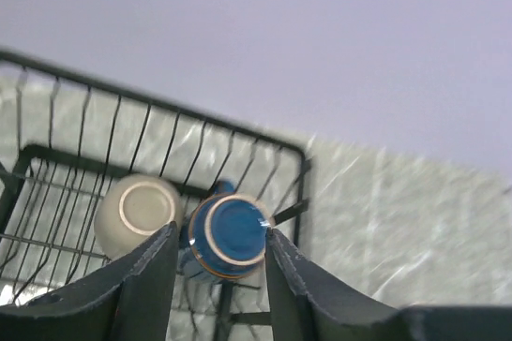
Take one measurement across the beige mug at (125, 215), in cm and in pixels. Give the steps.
True span ≈ 6.7 cm
Edges: (95, 231), (176, 190)
Span in the image = √((176 − 95)² + (231 − 190)²) = 91 px
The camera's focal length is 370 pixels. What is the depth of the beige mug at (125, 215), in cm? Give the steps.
Depth = focal length × true span / span in the image = 370 × 6.7 / 91 = 27.2 cm
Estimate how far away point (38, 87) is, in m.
0.52
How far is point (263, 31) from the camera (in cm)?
43.4
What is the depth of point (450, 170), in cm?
75.0
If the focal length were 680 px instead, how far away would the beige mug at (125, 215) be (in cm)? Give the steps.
Depth = focal length × true span / span in the image = 680 × 6.7 / 91 = 50.1 cm
